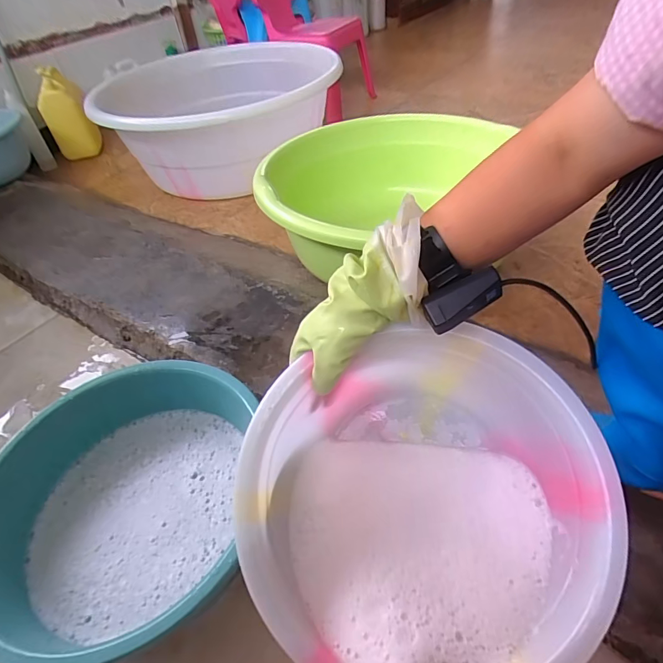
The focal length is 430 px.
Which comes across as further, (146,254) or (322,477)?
(146,254)

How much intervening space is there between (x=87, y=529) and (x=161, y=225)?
83.9 cm

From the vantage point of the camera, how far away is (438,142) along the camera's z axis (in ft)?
3.489

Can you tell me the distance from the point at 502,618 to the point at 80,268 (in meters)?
1.008

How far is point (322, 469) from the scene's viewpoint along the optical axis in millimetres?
502

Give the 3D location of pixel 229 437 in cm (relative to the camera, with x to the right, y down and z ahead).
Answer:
(-14.3, 14.8, 59.6)

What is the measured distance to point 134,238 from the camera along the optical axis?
3.418ft

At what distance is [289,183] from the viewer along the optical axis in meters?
1.007

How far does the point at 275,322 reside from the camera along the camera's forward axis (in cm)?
77.1

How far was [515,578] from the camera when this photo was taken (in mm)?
410

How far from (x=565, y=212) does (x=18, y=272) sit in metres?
1.150

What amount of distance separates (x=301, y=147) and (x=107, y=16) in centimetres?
146.8

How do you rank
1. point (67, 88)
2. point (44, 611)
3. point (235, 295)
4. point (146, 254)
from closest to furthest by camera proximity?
1. point (44, 611)
2. point (235, 295)
3. point (146, 254)
4. point (67, 88)

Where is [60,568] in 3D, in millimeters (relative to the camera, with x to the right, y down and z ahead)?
(-312, 273, 491)

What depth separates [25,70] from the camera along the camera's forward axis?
1.450 m

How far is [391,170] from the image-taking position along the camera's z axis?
1100 mm

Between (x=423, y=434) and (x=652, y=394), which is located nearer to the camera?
(x=652, y=394)

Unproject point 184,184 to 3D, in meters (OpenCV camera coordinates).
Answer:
(-0.430, -0.430, 1.252)

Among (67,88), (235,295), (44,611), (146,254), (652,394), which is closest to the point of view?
(652,394)

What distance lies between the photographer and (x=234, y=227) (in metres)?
1.152

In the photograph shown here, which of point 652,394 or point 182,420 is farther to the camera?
point 182,420

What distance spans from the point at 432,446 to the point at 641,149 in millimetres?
360

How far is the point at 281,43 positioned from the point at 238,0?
14.57 inches
